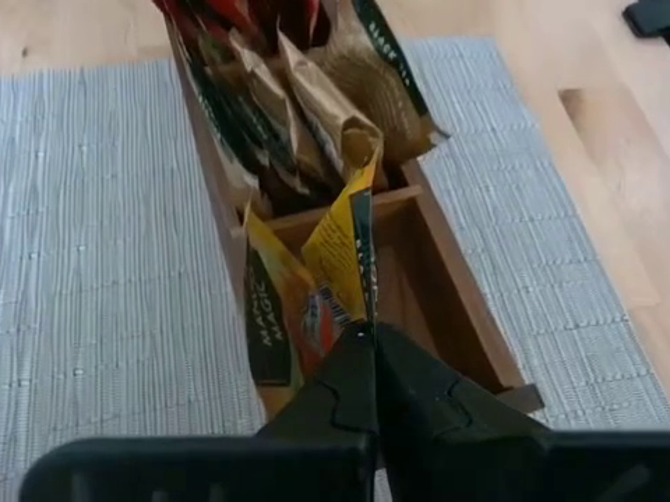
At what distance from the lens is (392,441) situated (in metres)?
0.080

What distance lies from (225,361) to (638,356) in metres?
0.178

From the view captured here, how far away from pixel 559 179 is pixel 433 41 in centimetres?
11.2

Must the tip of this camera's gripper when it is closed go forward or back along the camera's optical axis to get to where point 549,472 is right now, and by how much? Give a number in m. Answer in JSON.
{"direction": "back", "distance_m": 0.075}

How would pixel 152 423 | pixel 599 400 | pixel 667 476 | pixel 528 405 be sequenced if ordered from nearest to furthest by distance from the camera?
pixel 667 476 → pixel 528 405 → pixel 152 423 → pixel 599 400

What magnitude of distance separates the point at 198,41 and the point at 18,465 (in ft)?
0.538

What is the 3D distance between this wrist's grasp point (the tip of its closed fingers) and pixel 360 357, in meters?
0.028

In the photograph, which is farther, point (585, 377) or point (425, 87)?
point (425, 87)

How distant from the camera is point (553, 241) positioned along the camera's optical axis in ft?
0.722

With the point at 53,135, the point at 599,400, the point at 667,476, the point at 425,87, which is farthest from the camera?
the point at 425,87

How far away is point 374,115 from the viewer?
0.499ft

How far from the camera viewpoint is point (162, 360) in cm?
17.8

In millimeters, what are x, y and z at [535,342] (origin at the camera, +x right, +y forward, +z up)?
(87, 197, -40)

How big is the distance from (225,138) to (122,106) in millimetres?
128

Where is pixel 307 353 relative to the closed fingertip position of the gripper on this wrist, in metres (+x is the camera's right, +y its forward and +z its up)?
(-0.015, 0.012, -0.007)

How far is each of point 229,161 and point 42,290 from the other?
0.112 m

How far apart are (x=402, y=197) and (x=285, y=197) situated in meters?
0.044

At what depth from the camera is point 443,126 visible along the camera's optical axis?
24.5 centimetres

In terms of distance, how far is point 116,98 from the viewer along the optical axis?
23.3 centimetres

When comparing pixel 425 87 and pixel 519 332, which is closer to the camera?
pixel 519 332

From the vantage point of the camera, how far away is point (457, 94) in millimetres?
256

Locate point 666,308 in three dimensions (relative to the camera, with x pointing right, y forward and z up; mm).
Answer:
(153, 210, -27)

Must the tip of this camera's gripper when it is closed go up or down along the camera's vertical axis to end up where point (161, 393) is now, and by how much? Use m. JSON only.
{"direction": "down", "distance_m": 0.036}

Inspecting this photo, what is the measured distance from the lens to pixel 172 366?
178mm

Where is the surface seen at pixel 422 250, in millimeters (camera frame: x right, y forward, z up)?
(33, 170, 0)

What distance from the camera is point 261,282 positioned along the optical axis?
4.93 inches

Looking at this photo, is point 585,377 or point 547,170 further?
point 547,170
